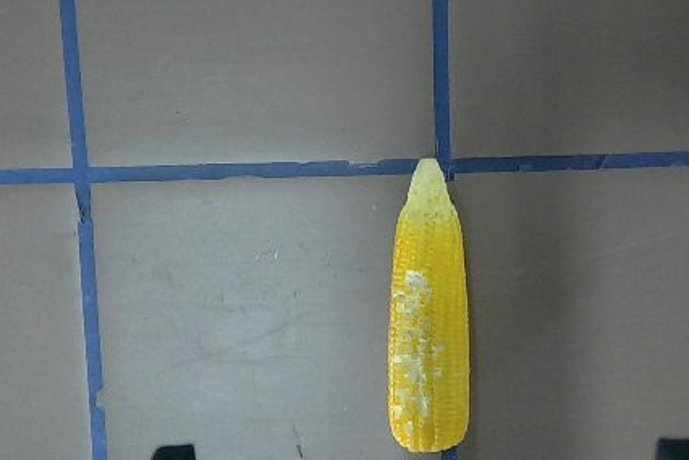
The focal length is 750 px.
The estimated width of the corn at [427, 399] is two inches.
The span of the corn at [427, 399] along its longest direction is seven inches.
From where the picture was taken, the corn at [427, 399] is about nineteen inches away.
